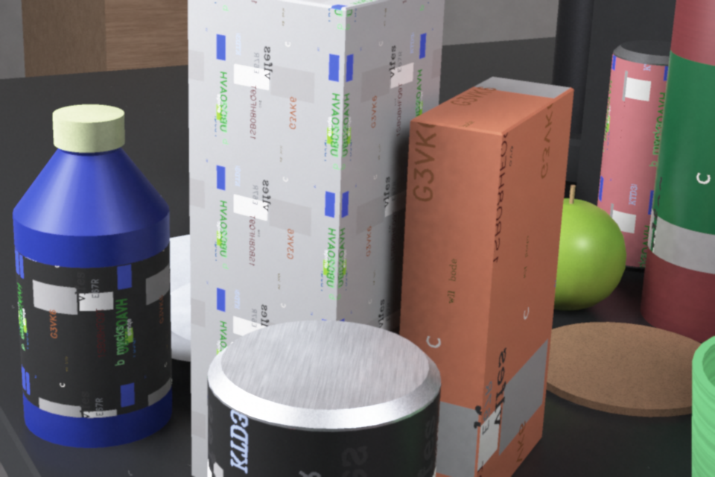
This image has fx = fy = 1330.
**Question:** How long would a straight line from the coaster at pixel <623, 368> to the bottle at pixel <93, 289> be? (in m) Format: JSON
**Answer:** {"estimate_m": 0.274}

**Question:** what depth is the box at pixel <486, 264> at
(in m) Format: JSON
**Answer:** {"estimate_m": 0.501}

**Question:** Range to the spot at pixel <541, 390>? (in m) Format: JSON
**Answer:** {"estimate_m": 0.595}

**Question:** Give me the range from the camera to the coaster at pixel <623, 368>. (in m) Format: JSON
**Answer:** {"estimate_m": 0.675}

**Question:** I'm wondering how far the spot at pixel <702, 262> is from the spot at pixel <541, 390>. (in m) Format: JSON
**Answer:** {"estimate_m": 0.158}

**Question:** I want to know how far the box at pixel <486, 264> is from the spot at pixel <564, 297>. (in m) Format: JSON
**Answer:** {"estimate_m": 0.239}

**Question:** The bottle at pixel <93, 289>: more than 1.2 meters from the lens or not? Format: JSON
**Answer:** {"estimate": false}

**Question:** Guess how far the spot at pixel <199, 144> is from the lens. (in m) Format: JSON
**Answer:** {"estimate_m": 0.514}

